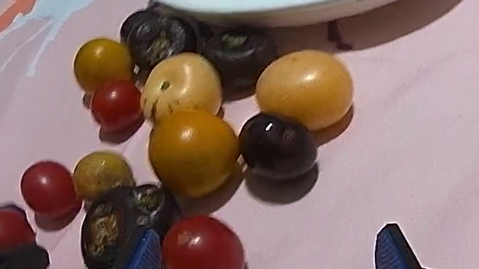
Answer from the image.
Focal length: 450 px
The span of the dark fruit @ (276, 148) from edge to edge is 0.03 meters.
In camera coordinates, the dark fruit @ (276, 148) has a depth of 0.17 meters.
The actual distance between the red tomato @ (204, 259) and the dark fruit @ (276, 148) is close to 0.05 meters.
